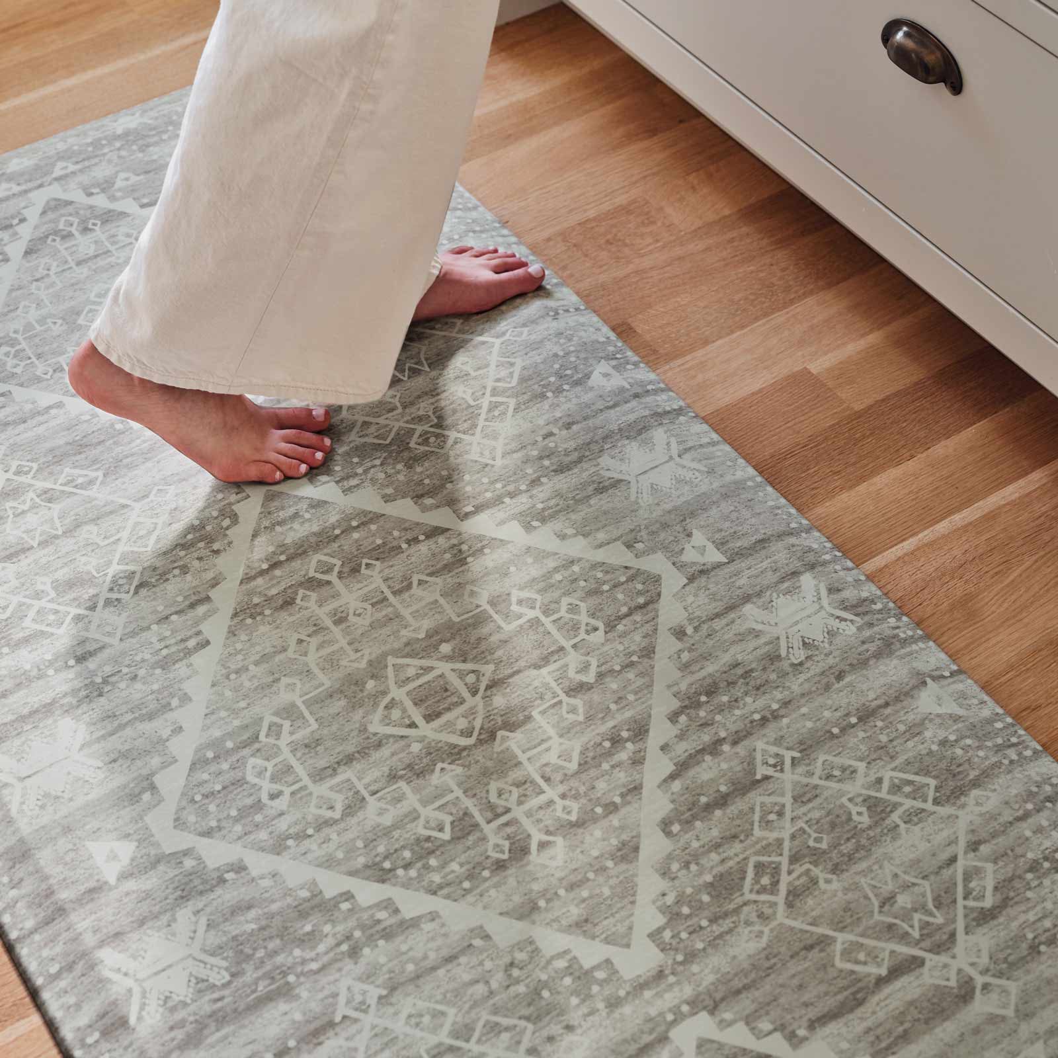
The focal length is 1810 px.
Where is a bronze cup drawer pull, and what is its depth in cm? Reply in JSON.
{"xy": [920, 54], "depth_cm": 150.1}
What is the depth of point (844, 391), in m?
1.730
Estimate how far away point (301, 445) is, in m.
1.651
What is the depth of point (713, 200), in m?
1.902
